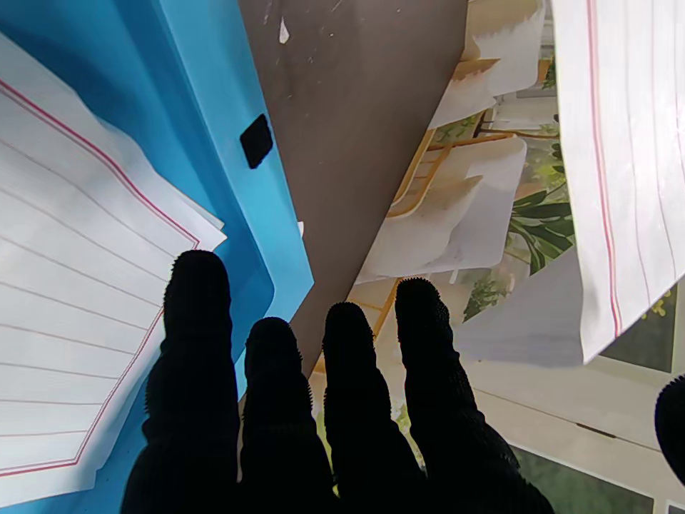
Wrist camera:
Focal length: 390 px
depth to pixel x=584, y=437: 0.44 m
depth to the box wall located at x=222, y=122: 0.20 m
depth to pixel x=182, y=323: 0.09 m
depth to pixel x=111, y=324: 0.23 m
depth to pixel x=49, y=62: 0.16 m
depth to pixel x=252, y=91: 0.22 m
